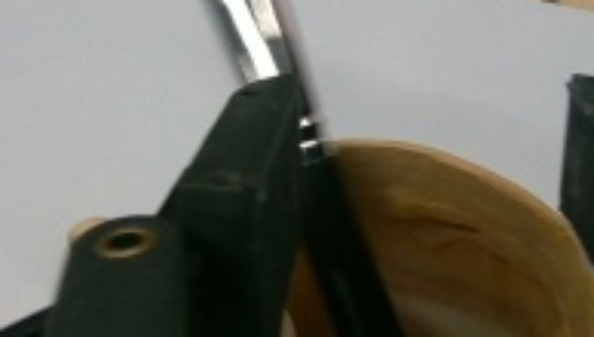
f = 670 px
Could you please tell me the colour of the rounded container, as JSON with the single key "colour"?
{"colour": "tan brown"}
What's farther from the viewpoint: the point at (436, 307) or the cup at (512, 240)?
point at (436, 307)
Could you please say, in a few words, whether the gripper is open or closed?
It looks open.
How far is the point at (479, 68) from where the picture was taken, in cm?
25.4
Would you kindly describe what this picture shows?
A close-up view shows dark gripper parts and a slim dark object with shiny silver sections beside a rounded, tan-brown container, against a pale grey background.
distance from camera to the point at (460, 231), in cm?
14.5
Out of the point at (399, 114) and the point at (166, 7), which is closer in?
point at (399, 114)
